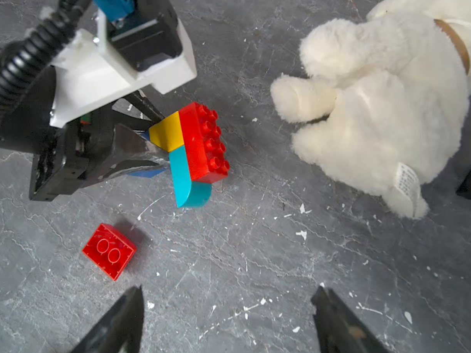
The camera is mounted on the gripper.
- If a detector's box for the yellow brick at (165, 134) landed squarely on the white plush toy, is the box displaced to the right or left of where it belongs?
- Right
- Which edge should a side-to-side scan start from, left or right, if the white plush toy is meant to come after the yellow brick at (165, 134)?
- Left
